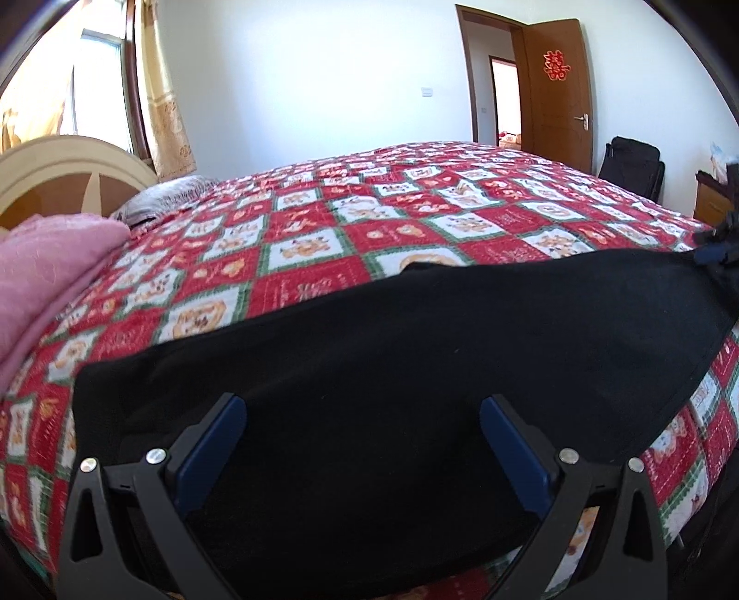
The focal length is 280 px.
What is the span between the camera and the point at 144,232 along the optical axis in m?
0.592

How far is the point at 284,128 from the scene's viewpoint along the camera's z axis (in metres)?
1.835

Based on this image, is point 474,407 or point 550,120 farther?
point 550,120

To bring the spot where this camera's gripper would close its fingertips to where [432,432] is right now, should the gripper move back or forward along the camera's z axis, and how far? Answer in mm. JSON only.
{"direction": "back", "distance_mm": 29}

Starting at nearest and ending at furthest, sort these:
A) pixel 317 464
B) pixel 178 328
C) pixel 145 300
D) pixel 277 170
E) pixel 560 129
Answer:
pixel 317 464
pixel 178 328
pixel 145 300
pixel 277 170
pixel 560 129

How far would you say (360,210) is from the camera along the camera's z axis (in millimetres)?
386

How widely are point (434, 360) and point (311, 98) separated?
2402mm

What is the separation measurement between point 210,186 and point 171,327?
49.41 inches

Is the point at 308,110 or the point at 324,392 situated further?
the point at 308,110

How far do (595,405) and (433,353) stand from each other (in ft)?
0.300

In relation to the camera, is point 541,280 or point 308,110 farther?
point 308,110

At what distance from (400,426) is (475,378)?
41 millimetres

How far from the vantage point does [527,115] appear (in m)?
2.061

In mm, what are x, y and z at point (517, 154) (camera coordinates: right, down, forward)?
(608, -624, 842)

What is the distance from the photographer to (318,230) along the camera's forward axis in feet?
1.071

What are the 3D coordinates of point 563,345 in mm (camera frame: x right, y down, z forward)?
(112, 17, 127)

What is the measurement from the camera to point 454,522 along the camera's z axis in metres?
0.076

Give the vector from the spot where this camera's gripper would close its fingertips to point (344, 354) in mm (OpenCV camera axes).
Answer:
(-7, -16, 2)

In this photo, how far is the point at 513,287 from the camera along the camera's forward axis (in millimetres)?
159

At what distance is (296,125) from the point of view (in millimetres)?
1844

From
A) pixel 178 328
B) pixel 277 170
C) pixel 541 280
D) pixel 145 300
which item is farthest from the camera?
pixel 277 170

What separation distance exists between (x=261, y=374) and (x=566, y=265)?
22.1 cm

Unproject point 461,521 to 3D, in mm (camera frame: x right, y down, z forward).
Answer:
(36, 73, 76)

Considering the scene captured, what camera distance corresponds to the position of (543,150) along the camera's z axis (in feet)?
6.855

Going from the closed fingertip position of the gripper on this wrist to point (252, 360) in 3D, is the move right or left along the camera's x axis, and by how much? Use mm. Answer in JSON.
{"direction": "left", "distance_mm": 52}

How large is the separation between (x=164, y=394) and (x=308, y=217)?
0.328 m

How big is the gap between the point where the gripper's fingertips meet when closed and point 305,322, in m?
0.049
